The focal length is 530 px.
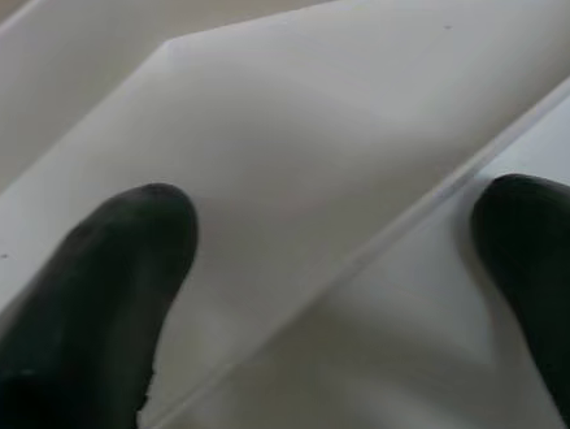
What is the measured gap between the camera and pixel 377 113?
11.2cm

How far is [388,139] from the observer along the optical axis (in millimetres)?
109

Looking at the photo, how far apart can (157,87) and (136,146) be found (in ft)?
0.05

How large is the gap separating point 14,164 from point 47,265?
0.07 meters

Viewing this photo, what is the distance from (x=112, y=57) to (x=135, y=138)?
0.064ft

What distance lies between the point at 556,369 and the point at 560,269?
1.4 centimetres

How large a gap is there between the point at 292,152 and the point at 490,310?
50mm

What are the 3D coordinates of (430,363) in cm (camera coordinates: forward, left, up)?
(9.8, -2.7, -2.7)

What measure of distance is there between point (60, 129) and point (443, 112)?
0.09 metres

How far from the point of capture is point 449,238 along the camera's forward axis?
10.1cm

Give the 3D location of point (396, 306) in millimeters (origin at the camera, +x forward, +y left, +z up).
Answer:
(100, -21, -17)

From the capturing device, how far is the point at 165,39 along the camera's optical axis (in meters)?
0.12

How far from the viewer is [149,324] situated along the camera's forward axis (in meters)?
0.08

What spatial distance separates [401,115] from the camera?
11.0cm

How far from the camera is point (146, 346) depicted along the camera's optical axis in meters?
0.08

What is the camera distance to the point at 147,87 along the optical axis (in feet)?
0.42

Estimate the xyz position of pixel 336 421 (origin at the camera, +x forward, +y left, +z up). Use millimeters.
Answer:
(98, -10, -37)

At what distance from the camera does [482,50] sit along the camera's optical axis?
108mm
